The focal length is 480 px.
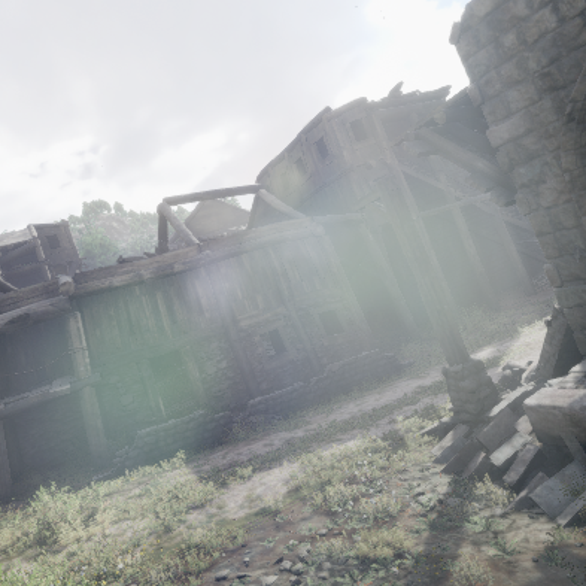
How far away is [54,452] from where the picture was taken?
14.5 meters

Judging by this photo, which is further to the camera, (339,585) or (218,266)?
(218,266)

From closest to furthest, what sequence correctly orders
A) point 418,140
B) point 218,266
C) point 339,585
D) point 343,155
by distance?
point 339,585
point 418,140
point 218,266
point 343,155

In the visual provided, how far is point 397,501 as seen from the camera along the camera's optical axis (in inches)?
287

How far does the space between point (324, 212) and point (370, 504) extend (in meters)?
17.3

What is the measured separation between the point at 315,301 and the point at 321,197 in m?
6.67

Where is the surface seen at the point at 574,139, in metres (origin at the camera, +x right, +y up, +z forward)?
(4.26, 2.38, 7.37)

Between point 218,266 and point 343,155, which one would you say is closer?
point 218,266

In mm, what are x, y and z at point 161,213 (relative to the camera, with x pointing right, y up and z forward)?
(-6196, 3767, 21587)

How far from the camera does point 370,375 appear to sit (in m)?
15.2

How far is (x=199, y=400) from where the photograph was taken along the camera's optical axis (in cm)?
1628

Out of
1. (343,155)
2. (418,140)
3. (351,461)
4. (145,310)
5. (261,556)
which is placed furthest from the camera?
(343,155)

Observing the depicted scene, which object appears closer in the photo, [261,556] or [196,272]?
[261,556]

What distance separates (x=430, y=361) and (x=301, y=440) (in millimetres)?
6110

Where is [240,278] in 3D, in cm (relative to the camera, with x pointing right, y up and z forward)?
(-197, 64, 1740)

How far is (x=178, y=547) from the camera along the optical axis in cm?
738

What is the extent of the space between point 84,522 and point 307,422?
5.10 metres

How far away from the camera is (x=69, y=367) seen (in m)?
14.9

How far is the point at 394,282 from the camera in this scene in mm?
19668

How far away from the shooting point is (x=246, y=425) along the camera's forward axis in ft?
42.9

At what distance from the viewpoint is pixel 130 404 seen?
15.4 metres

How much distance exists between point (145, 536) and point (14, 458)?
853 centimetres

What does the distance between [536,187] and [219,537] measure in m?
7.32
